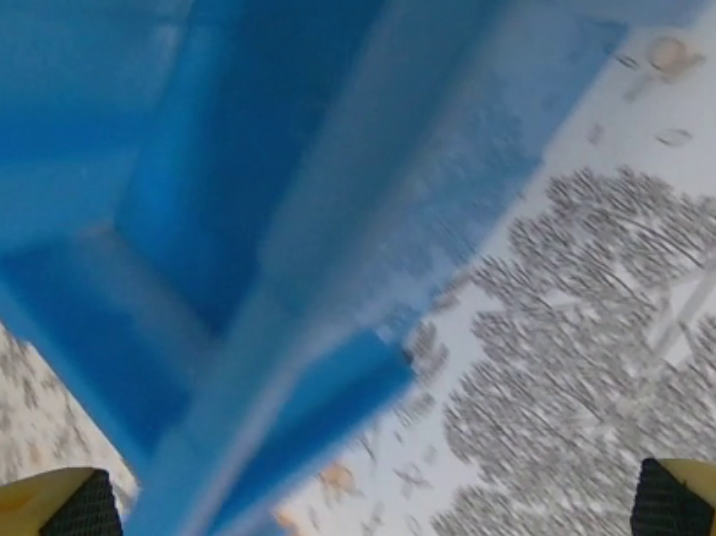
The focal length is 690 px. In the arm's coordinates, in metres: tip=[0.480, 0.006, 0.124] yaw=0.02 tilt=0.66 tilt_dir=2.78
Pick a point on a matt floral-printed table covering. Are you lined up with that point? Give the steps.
Matt floral-printed table covering: at (701, 287)
Going straight down, the gripper lands at: (612, 298)
Error right in the image ≈ 0.021 m
Error up in the image ≈ 0.007 m
Image right, in the arm's axes = (cos(yaw), sin(yaw)) = (cos(0.02), sin(0.02)) = (1.000, 0.020)
Image up, in the arm's axes = (-sin(yaw), cos(yaw)) = (-0.020, 1.000)
Move = error right × image right + error up × image up = 0.021 × (1.000, 0.020) + 0.007 × (-0.020, 1.000) = (0.021, 0.007) m
New position = tip + move = (0.480, 0.006) + (0.021, 0.007) = (0.501, 0.013) m
Distance to move = √(0.021² + 0.007²) = 0.022 m
Lined up (within 0.02 m)? 0.022 ≥ 0.02, so no
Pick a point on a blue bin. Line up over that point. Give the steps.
Blue bin: at (145, 76)
Going straight down, the gripper lands at: (612, 298)
Error right in the image ≈ -0.156 m
Error up in the image ≈ 0.061 m
Image right, in the arm's axes = (cos(yaw), sin(yaw)) = (cos(0.02), sin(0.02)) = (1.000, 0.020)
Image up, in the arm's axes = (-sin(yaw), cos(yaw)) = (-0.020, 1.000)
Move = error right × image right + error up × image up = -0.156 × (1.000, 0.020) + 0.061 × (-0.020, 1.000) = (-0.157, 0.058) m
New position = tip + move = (0.480, 0.006) + (-0.157, 0.058) = (0.323, 0.064) m
Distance to move = √((-0.157)² + 0.058²) = 0.167 m
Already lined up (within 0.02 m)? 0.167 ≥ 0.02, so no
